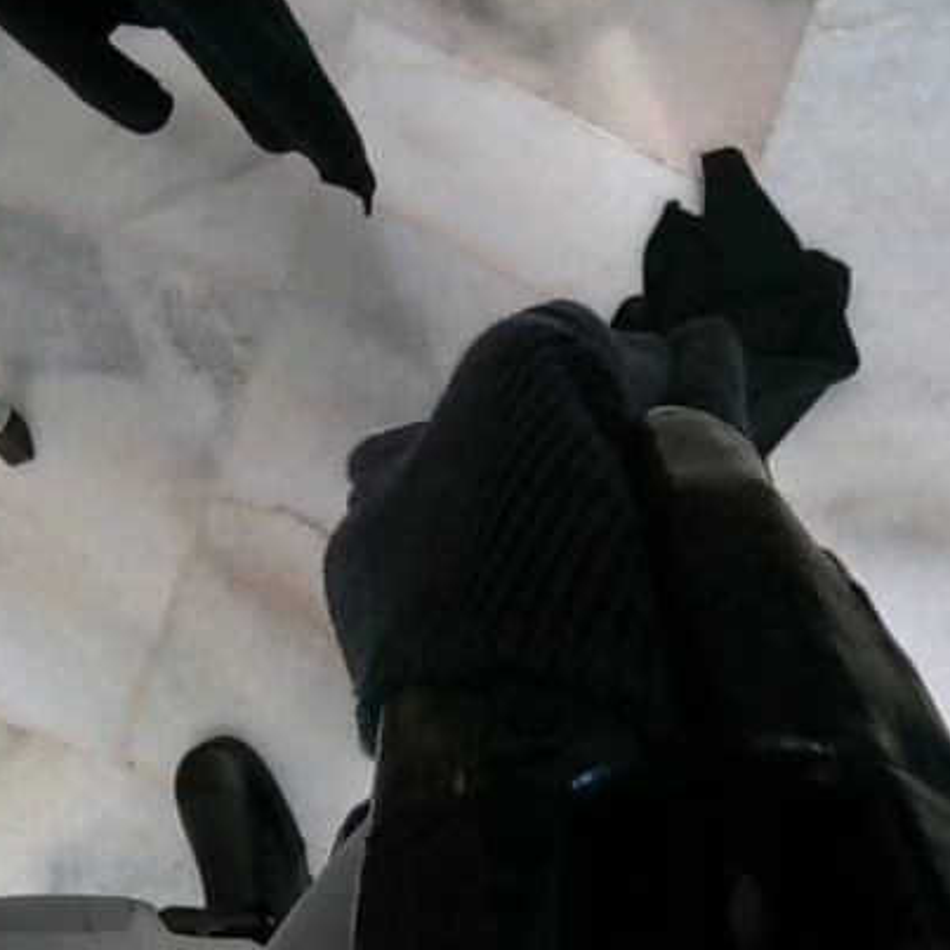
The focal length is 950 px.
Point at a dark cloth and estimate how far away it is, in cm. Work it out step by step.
Pixel: (734, 265)
Edge pixels: (658, 223), (841, 380)
Size in pixels = √((841 - 658)² + (380 - 223)²) = 241 px
True size ≈ 15.8 cm
Distance = focal length × true size / size in pixels = 950 × 15.8 / 241 = 62.3 cm
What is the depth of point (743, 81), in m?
0.651
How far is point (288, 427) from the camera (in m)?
0.672
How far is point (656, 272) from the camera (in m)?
0.643
